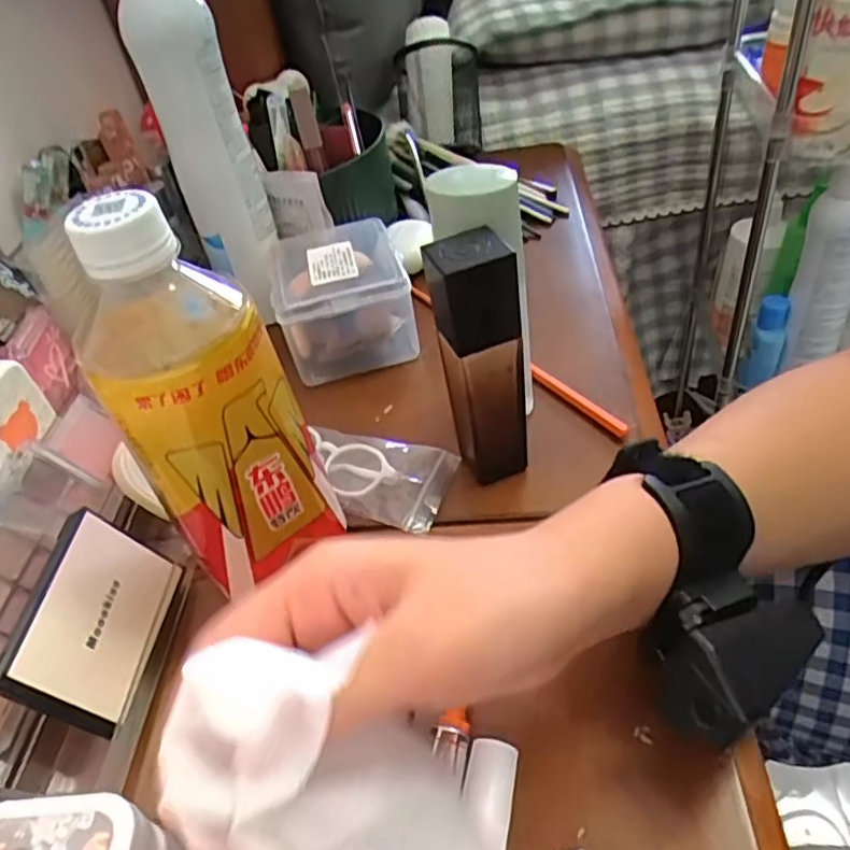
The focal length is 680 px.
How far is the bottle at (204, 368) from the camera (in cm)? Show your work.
Endpoints: (84, 199), (298, 553)
True size ~ 16.4 cm
Apparent size = sqrt((298 - 84)**2 + (553 - 199)**2) = 414 px
Depth = focal length * true size / apparent size = 680 * 16.4 / 414 = 26.9 cm
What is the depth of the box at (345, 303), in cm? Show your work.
Endpoints: (324, 230), (361, 374)
True size ~ 10.1 cm
Apparent size = sqrt((361 - 324)**2 + (374 - 230)**2) = 149 px
Depth = focal length * true size / apparent size = 680 * 10.1 / 149 = 46.1 cm
